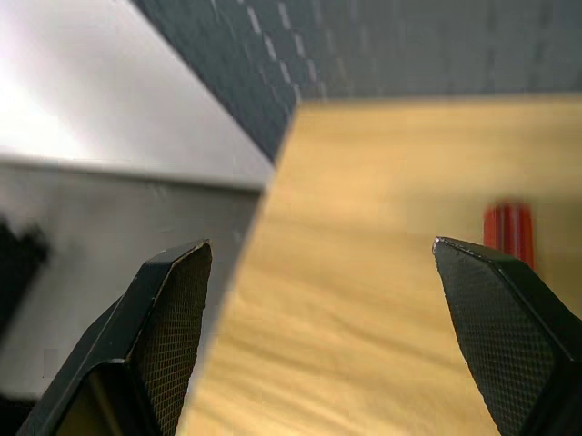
**Question:** Need depth of pixel (x=380, y=341) from the camera.
**Answer:** 22.4 cm

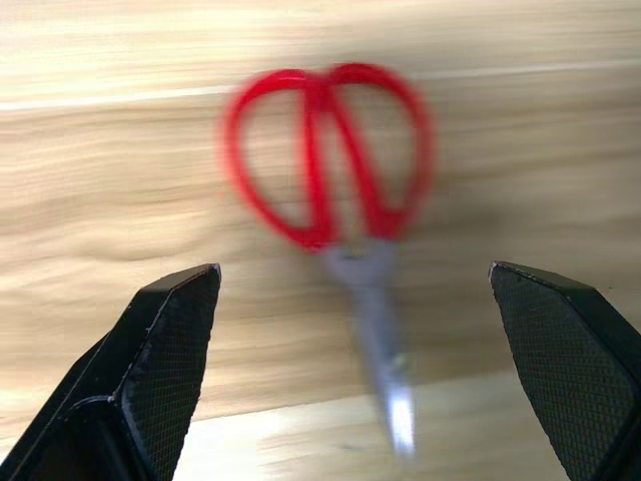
**Question:** Need depth of pixel (x=84, y=180) from the camera.
**Answer:** 17.3 cm

